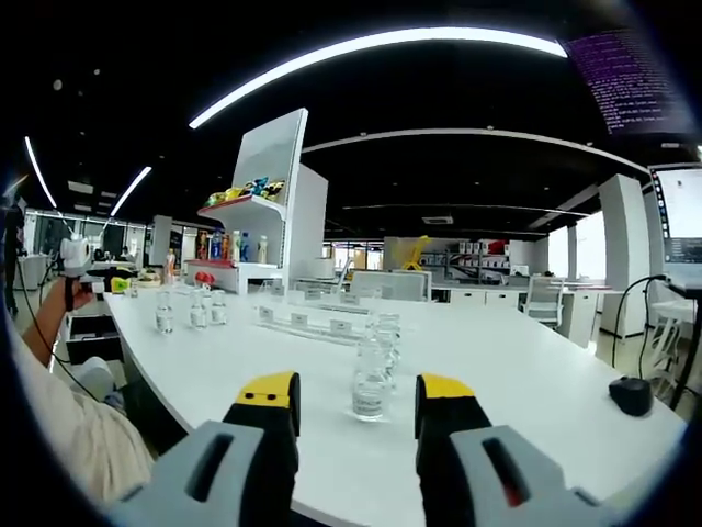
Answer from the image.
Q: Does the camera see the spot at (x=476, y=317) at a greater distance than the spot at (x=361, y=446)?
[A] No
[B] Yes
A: B
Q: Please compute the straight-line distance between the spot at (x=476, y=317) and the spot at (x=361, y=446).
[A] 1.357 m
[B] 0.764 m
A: B
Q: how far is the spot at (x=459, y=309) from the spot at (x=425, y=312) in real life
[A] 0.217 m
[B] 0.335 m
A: A
